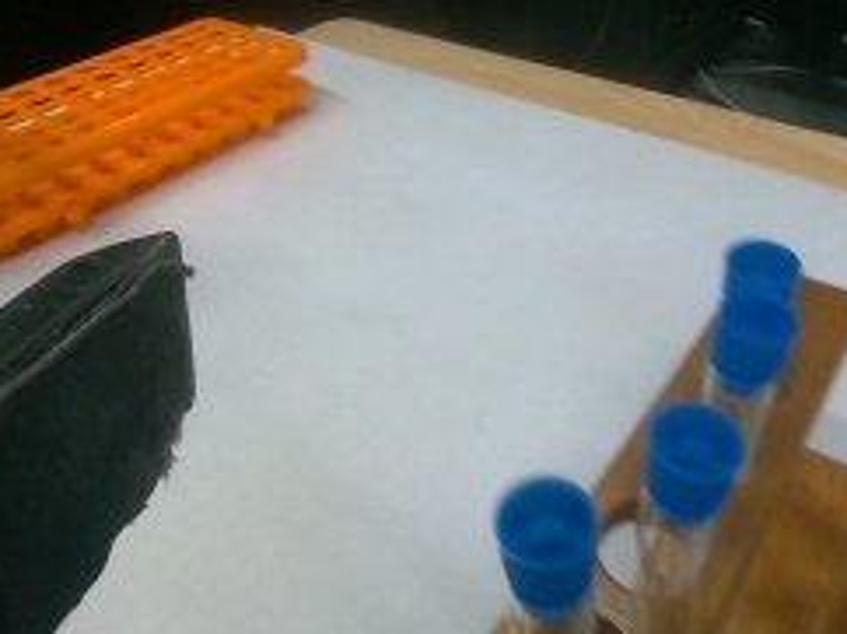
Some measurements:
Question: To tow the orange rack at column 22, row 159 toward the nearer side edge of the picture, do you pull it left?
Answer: yes

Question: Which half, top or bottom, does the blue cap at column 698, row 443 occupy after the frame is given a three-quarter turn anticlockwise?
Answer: bottom

